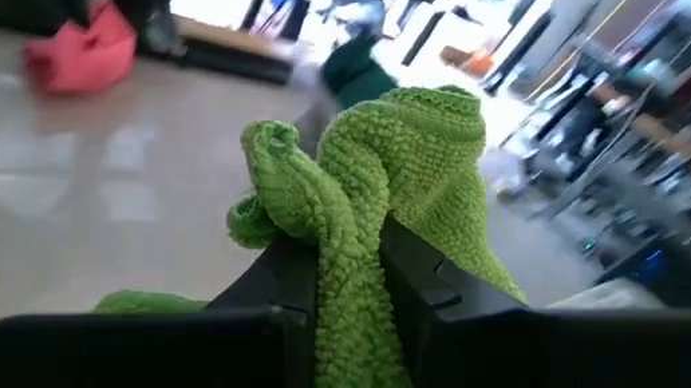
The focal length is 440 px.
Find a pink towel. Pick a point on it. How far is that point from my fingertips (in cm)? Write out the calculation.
Where the fingertips would meet: at (338, 222), depth ~ 10.9 cm
Pink towel: at (81, 60), depth ~ 48.9 cm
Forward = object depth - fingertip depth = 48.9 - 10.9 = 38.0 cm
Right of the fingertips ~ -25.4 cm
Down from the fingertips ~ -11.8 cm
Total distance = sqrt(forward**2 + right**2 + down**2) = sqrt(38.0**2 + (-25.4)**2 + (-11.8)**2) = 47.2 cm
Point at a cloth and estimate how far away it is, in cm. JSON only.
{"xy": [402, 145], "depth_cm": 10.0}
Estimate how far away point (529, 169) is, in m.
3.52
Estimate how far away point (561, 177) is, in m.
3.33
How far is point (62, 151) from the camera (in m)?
0.44
